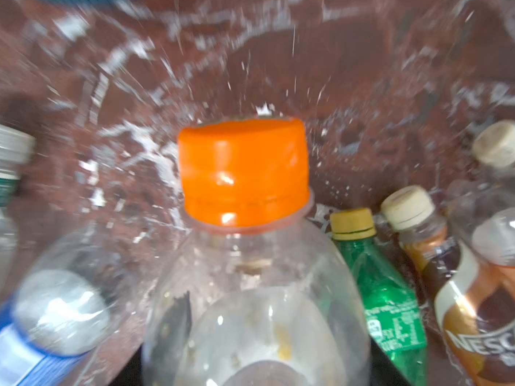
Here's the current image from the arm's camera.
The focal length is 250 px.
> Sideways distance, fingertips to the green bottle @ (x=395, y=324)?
9.3 cm to the right
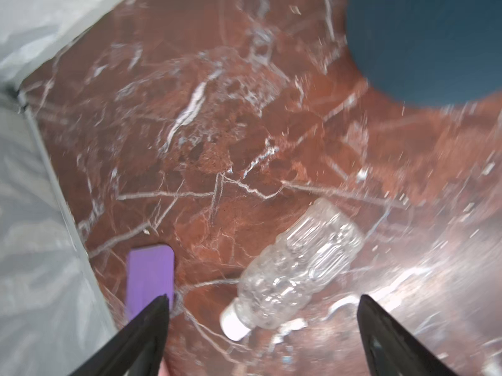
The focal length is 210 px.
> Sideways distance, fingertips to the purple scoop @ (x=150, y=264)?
14.2 cm to the left
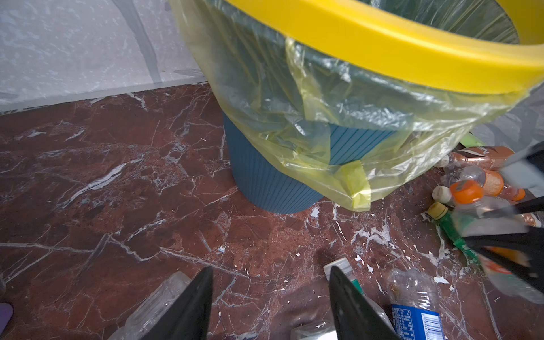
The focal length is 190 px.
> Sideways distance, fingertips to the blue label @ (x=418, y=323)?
19.5 cm to the right
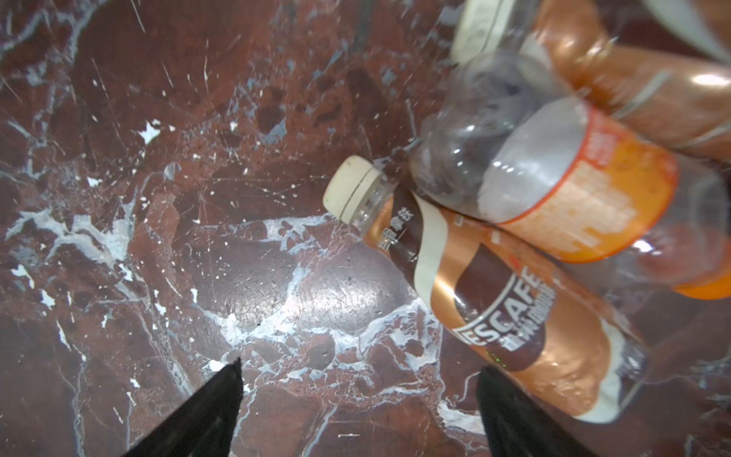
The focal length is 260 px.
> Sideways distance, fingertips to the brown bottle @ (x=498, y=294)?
6.1 cm to the right
